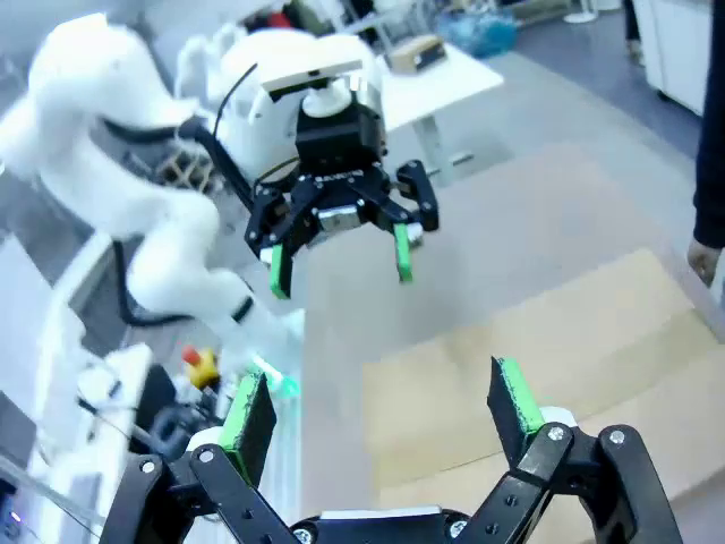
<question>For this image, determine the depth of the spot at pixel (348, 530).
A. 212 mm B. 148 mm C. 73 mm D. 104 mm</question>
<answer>C.</answer>
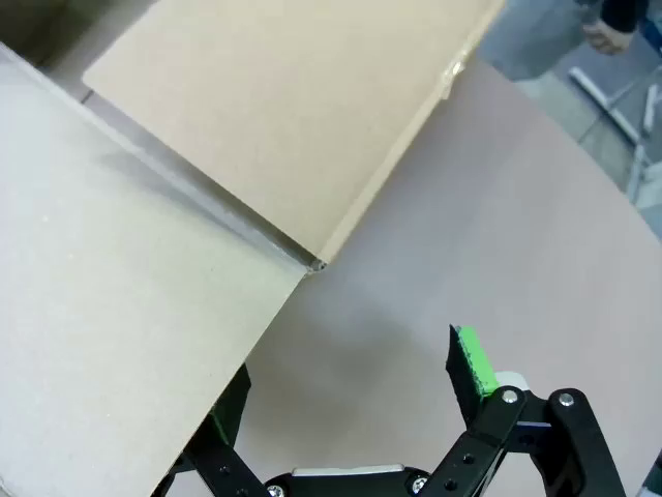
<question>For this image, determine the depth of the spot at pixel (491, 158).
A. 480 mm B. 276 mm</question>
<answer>B.</answer>
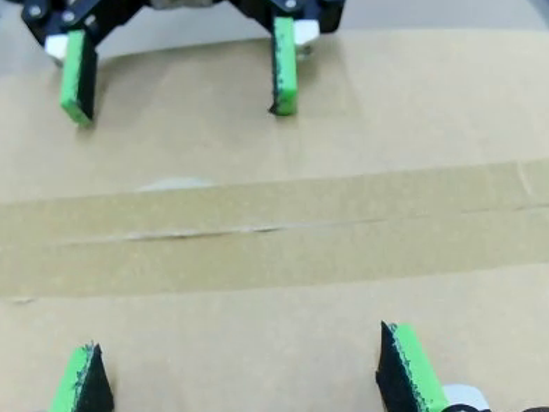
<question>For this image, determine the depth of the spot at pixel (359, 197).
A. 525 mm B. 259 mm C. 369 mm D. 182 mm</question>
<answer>D.</answer>
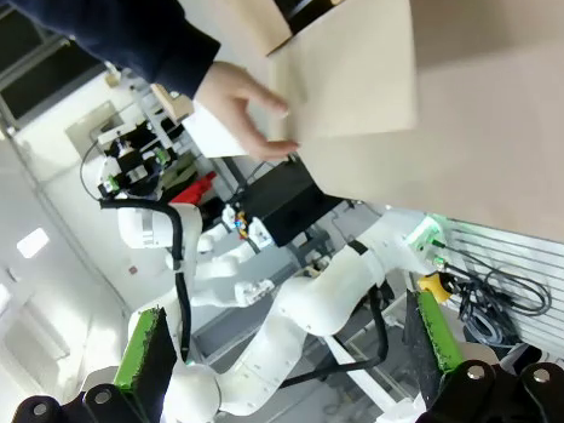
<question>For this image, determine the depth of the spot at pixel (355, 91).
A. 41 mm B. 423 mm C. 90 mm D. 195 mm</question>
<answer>B.</answer>
